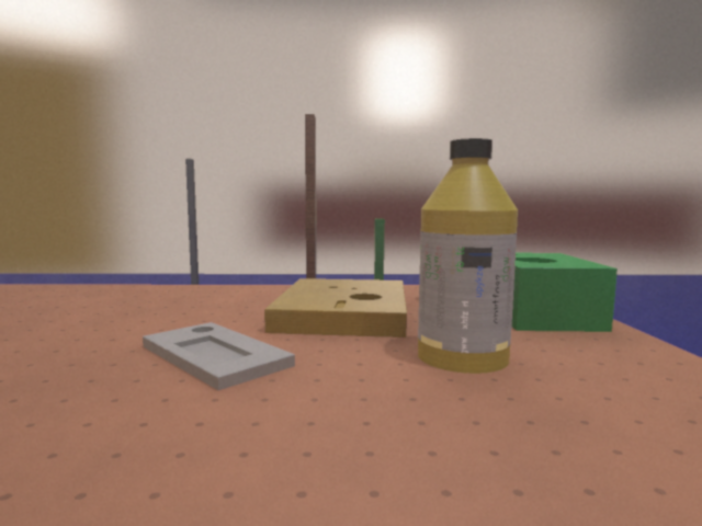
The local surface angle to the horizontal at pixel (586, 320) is 90°.
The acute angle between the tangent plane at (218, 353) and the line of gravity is 90°.
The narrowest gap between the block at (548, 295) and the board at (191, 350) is 21.5 cm.
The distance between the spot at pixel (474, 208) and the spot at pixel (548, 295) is 16.5 cm.
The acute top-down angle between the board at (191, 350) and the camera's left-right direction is 45°.
